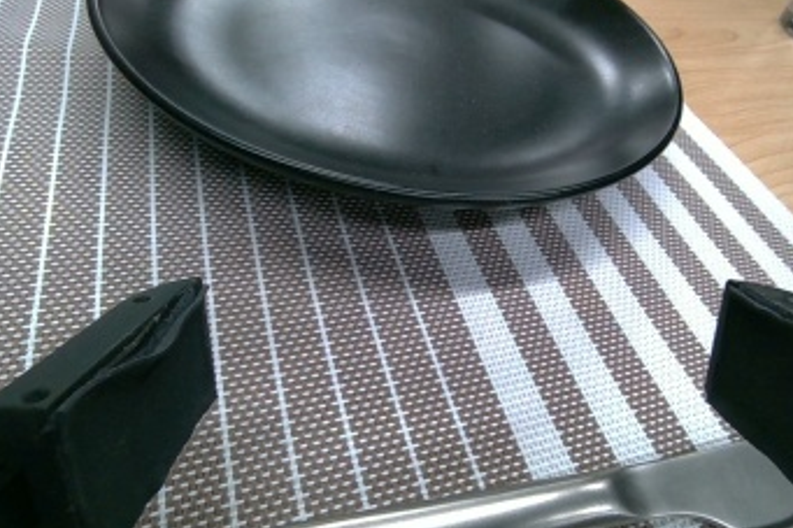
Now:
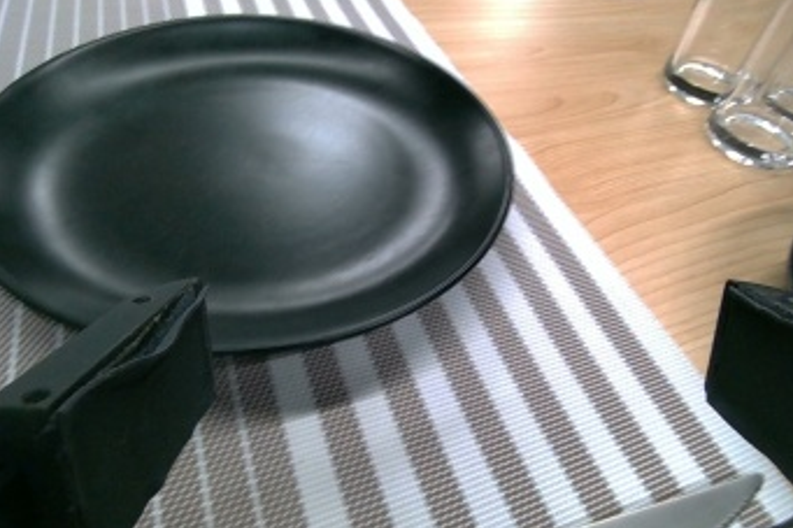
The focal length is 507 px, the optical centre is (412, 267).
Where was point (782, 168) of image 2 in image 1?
out of view
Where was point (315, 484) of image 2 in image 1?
[499, 362]
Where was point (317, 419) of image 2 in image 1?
[492, 298]
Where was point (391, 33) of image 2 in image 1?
out of view
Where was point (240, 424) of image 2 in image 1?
[409, 293]
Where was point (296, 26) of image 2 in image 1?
out of view
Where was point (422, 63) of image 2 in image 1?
out of view
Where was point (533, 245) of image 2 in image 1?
[682, 159]
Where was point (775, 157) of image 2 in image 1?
out of view
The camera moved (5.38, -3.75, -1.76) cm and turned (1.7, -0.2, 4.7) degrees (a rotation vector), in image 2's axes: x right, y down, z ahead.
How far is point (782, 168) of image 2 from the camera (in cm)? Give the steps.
In image 1: out of view, so can't triangulate
Depth ≈ 28.7 cm
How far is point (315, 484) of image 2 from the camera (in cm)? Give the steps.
In image 1: (499, 362)
Lens distortion: small
Without the rotation = (499, 362) rotated by (-1.7, 0.2, -4.7) degrees = (509, 370)
Parallax in x = 509 - 315 = 194 px
Pixels from centre = 509 - 412 = 97 px
Depth = (focal length * move right - pixels from centre * move ahead) / parallax = (507 * 5.38 - 97 * (-1.76)) / 194 = (2727.66 - (-170.72)) / 194 = 2898.38 / 194 = 14.9 cm
